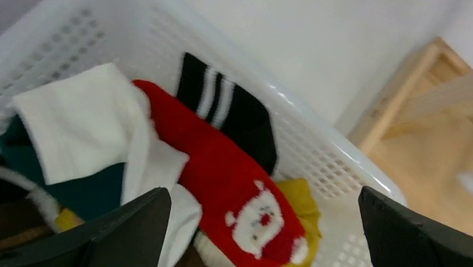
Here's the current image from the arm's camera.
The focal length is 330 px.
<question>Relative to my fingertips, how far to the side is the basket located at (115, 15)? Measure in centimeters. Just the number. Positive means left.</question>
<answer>12.7</answer>
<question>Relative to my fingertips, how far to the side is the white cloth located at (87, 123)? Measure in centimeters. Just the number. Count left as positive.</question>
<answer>14.0</answer>
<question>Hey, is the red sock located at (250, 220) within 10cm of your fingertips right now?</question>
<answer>nope</answer>
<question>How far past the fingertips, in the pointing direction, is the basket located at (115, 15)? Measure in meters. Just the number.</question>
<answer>0.188</answer>
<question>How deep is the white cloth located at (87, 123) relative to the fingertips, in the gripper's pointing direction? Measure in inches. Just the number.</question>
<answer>4.0</answer>
